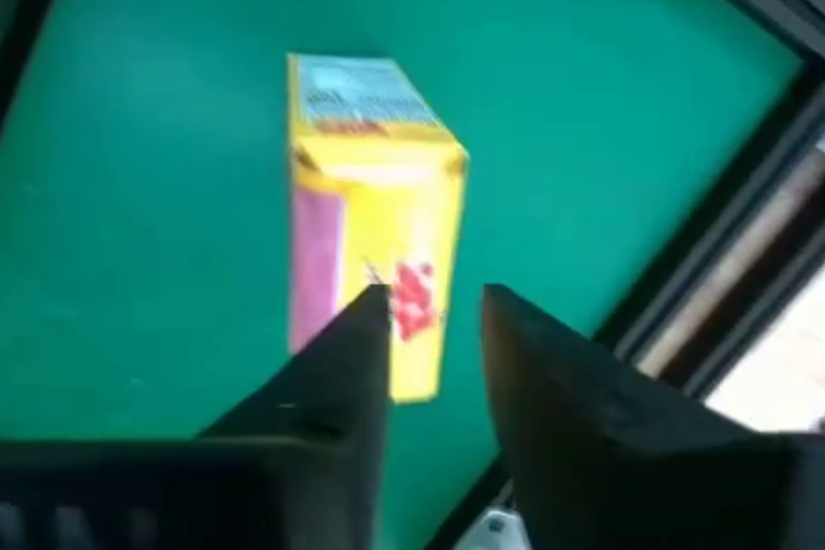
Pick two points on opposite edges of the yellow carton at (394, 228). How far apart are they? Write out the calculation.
True size: about 4.0 cm
Opposite edges: (292, 228), (458, 228)
Size in pixels = 458 - 292 = 166 px
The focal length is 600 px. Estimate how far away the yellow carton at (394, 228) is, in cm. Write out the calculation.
Distance from the camera = focal length * true size / size in pixels = 600 * 4.0 / 166 = 14.5 cm
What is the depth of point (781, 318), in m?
0.32
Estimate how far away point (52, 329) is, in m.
0.28
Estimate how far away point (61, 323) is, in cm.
28.2
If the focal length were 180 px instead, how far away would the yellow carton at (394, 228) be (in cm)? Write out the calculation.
Distance from the camera = focal length * true size / size in pixels = 180 * 4.0 / 166 = 4.3 cm
